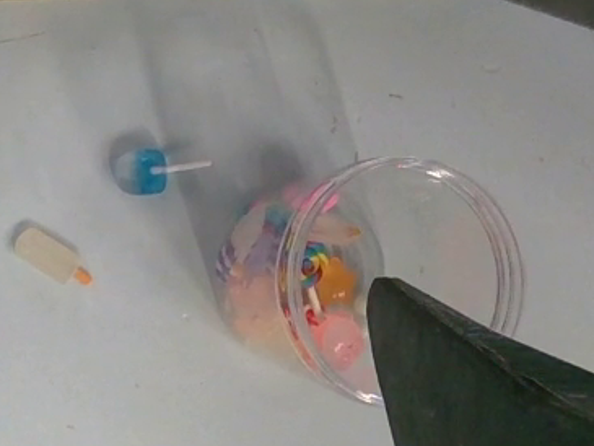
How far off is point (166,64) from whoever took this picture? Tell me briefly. The estimated depth of point (166,64) from the camera is 0.311 metres.
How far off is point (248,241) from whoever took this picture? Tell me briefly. The estimated depth of point (248,241) from the camera is 0.301 metres.
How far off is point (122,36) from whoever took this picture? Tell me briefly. The estimated depth of point (122,36) from the camera is 0.305 metres.
